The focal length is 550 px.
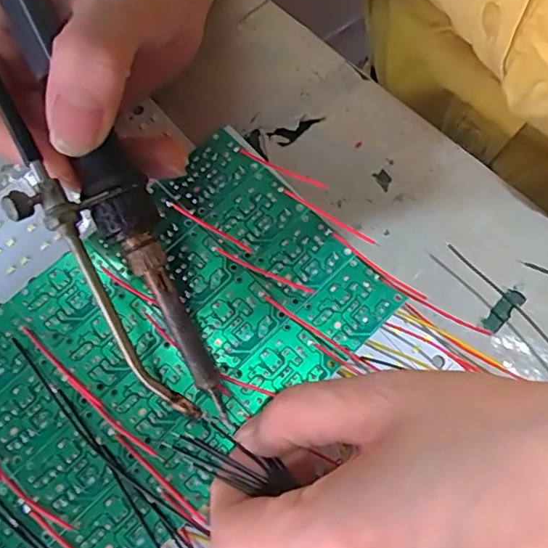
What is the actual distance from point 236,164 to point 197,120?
0.037 meters

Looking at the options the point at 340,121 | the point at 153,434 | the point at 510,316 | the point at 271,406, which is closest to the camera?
the point at 271,406

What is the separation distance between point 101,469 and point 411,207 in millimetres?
154

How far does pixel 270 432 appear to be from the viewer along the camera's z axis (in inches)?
6.47

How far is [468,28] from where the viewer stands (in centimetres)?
22.8

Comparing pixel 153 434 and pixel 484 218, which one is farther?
pixel 484 218

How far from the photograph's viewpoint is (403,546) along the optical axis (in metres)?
0.117

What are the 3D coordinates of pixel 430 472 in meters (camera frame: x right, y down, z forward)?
(0.036, 0.045, 0.123)

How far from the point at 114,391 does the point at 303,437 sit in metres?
0.073

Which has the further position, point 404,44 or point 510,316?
point 404,44

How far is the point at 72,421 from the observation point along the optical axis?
0.630 feet

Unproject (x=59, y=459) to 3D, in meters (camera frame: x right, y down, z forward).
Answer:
(-0.071, 0.062, 0.188)

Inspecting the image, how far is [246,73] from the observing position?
10.22 inches

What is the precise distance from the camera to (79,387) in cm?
19.5

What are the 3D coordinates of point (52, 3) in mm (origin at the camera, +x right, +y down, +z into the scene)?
(-70, -86, 185)

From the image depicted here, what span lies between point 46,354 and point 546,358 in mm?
184

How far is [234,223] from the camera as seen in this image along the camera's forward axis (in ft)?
0.706

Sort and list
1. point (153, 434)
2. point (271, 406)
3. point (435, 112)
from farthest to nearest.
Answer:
point (435, 112)
point (153, 434)
point (271, 406)

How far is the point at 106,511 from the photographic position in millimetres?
182

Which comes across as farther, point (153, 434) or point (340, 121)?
point (340, 121)

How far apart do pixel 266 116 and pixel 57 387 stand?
14.1 cm

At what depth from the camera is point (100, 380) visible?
0.196 m

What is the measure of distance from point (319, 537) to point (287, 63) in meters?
0.209
